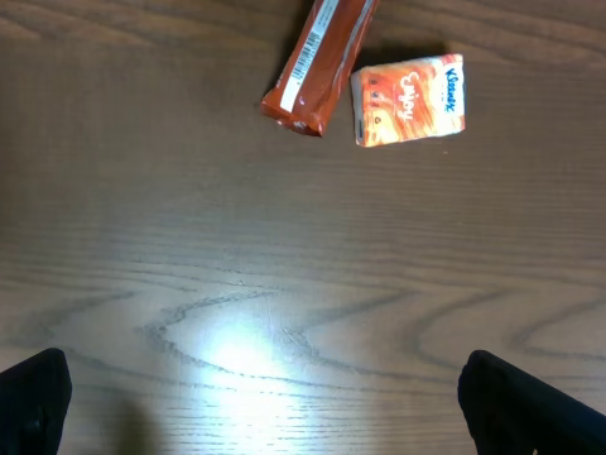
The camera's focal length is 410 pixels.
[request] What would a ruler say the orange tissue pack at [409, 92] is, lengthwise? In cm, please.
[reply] I'd put the orange tissue pack at [409, 92] at 7.6 cm.
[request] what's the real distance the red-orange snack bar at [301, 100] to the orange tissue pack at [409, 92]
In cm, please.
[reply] Just about 7.4 cm.
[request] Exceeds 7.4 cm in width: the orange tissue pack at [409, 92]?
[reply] Nope
